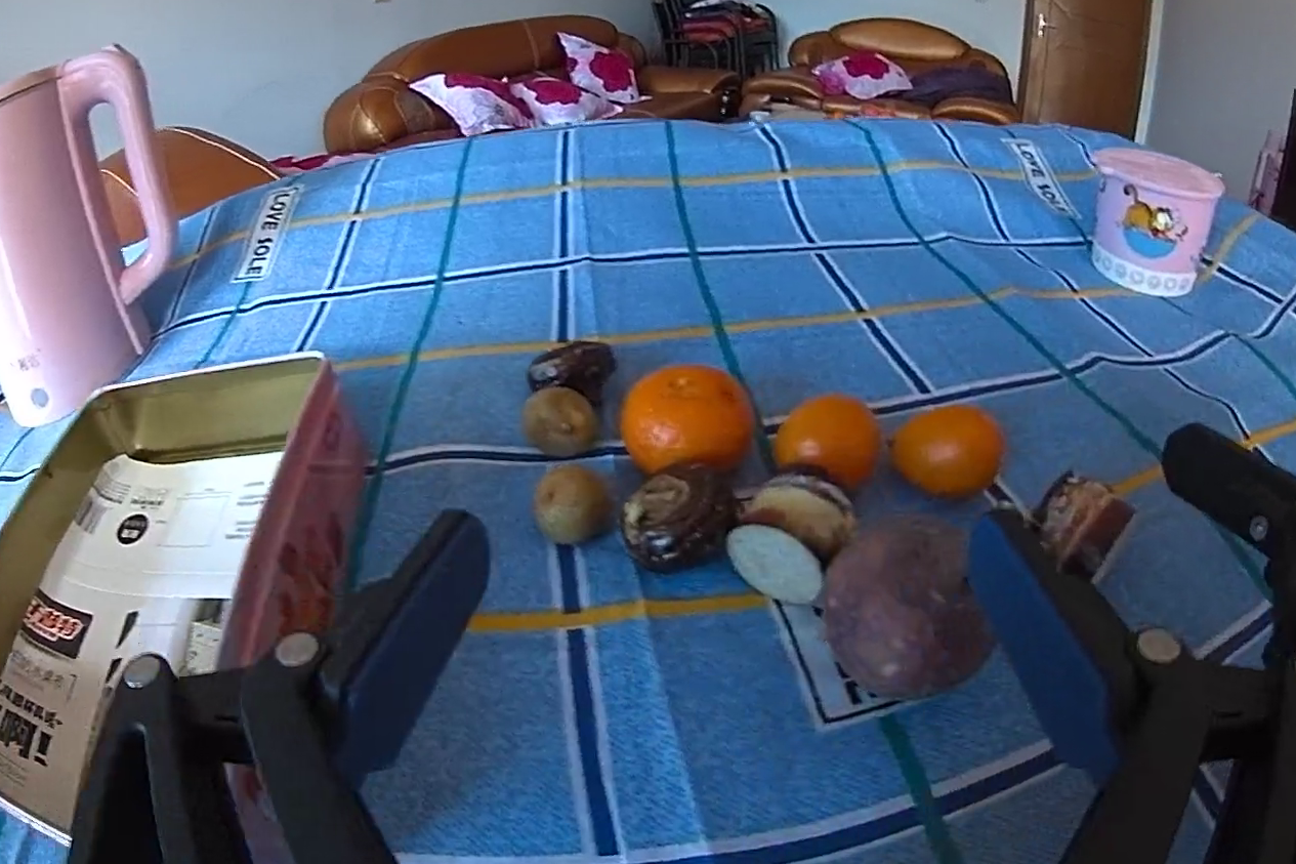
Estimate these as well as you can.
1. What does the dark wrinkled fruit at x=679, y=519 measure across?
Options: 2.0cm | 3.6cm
3.6cm
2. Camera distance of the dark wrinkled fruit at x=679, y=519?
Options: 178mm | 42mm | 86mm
178mm
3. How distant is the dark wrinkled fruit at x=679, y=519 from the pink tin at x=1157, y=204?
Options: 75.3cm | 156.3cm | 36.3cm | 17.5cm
36.3cm
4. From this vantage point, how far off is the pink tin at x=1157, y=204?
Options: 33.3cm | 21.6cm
33.3cm
